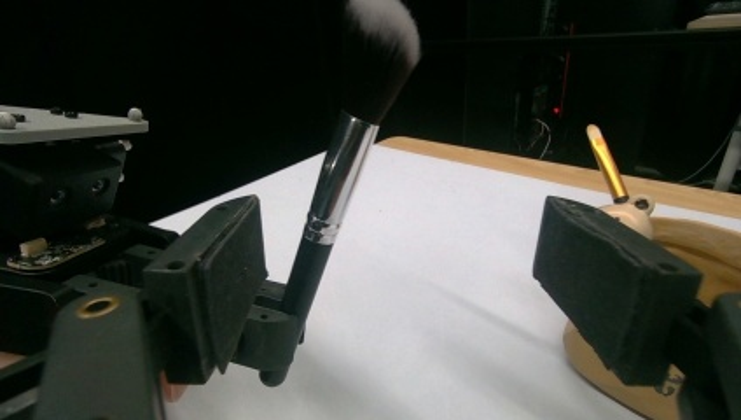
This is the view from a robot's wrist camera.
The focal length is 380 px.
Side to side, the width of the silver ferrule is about 12 mm.
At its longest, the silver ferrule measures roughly 45 mm.
